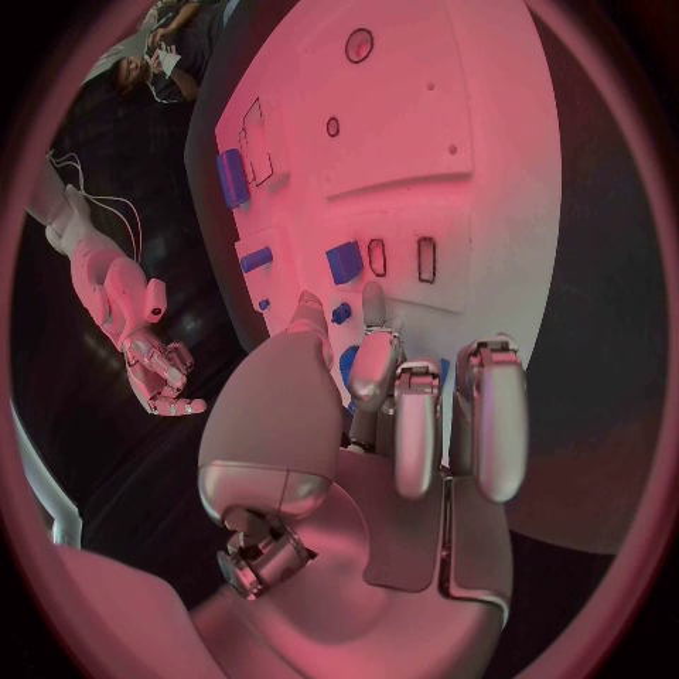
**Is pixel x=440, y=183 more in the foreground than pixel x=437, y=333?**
yep

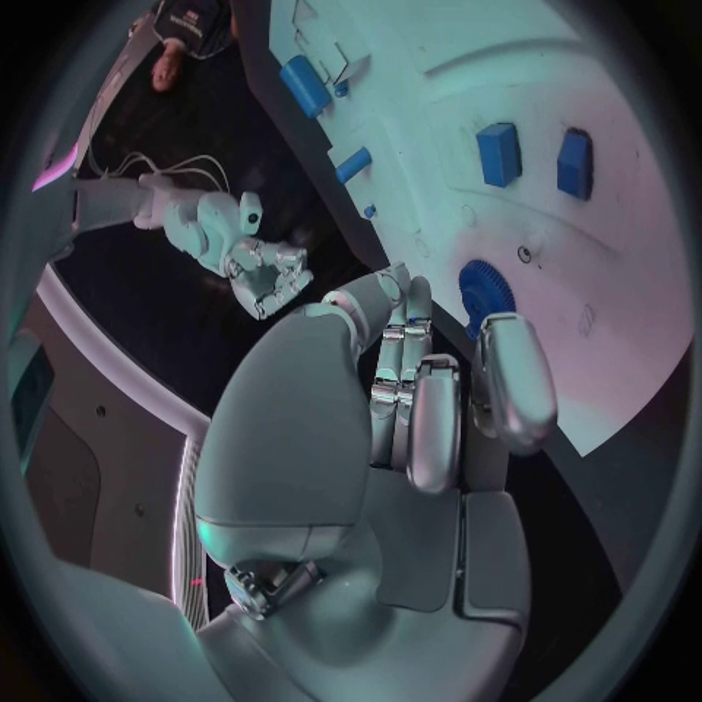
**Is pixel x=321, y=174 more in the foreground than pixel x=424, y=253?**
nope

